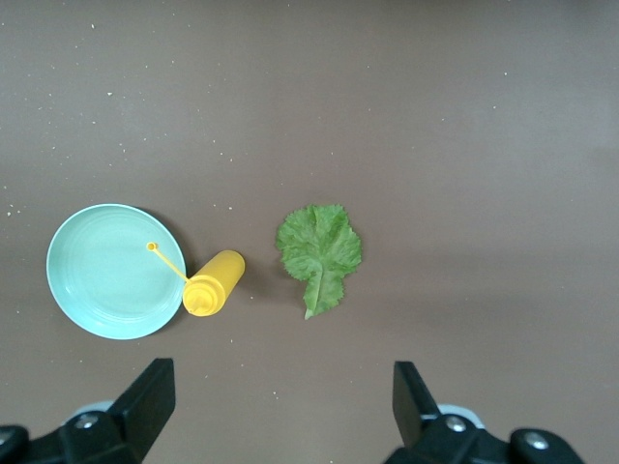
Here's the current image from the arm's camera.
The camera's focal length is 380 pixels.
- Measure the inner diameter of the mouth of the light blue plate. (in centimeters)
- roughly 18.5 centimetres
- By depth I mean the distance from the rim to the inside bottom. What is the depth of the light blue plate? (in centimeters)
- roughly 2.0 centimetres
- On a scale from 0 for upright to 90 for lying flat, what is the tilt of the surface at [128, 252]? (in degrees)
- roughly 89 deg
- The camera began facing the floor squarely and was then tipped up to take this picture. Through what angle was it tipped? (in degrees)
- roughly 9 deg
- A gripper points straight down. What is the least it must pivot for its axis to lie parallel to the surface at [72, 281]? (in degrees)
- roughly 66 deg
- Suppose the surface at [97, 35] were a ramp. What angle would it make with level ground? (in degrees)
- roughly 0 deg
